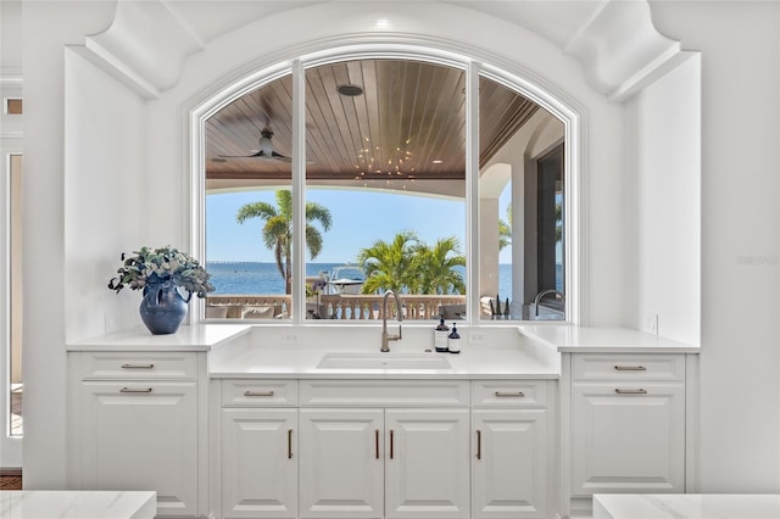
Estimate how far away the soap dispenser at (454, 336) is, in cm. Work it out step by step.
Edges: (454, 323), (454, 353)
True size ≈ 18.3 cm
Apparent size = 353 - 323 = 30 px
Focal length ≈ 470 px
Distance = focal length * true size / apparent size = 470 * 18.3 / 30 = 286.7 cm
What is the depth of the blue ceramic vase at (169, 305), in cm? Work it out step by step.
Edges: (139, 308), (187, 308)
True size ≈ 26.2 cm
Apparent size = 187 - 139 = 48 px
Distance = focal length * true size / apparent size = 470 * 26.2 / 48 = 256.5 cm
